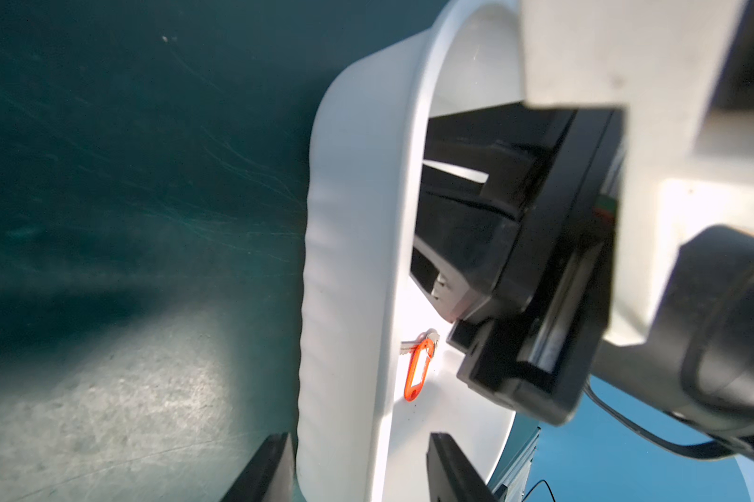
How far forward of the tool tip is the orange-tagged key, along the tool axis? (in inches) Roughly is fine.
Approximately 4 inches
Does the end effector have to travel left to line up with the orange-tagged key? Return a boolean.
False
